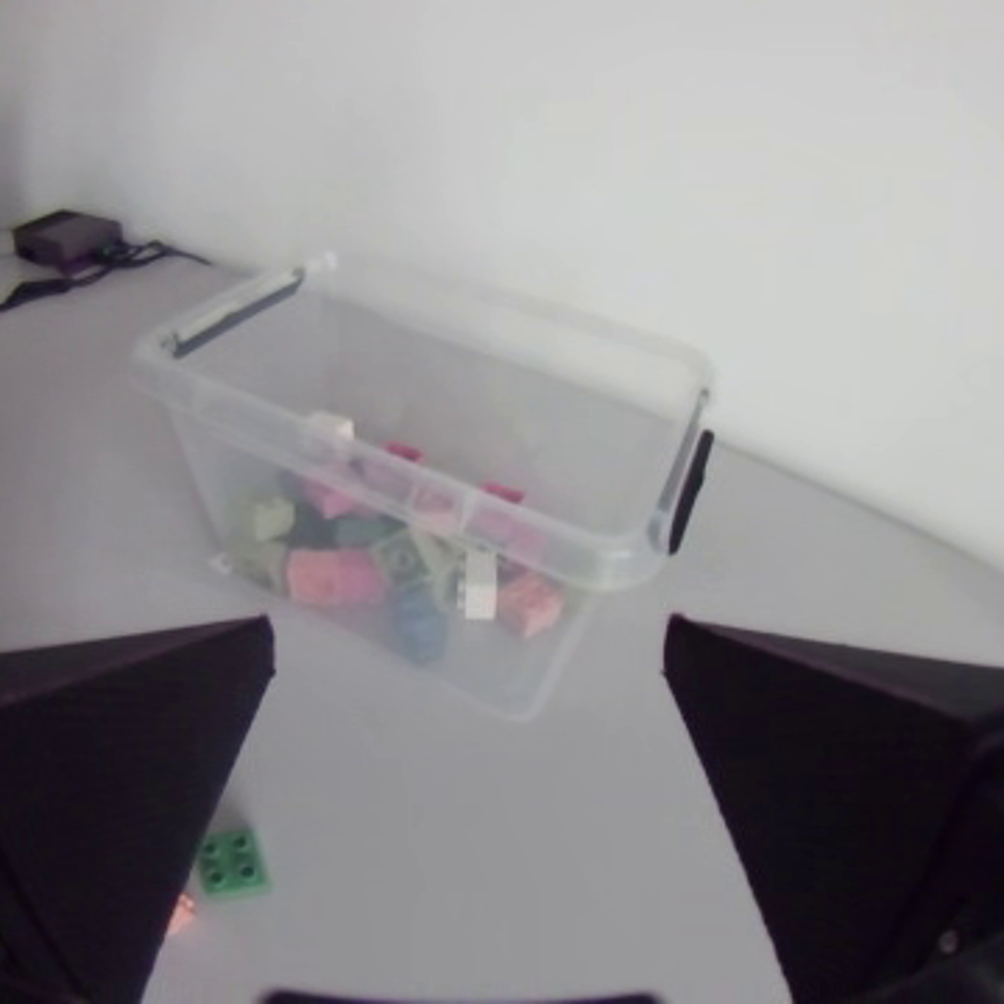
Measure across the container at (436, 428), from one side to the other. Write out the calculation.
True size ≈ 22.2 cm
Edges: (343, 622), (460, 285)
Size in the image = √((460 - 343)² + (622 - 285)²) = 357 px
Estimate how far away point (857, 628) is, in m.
0.42
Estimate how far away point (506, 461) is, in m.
0.44
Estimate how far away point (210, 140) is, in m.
0.74
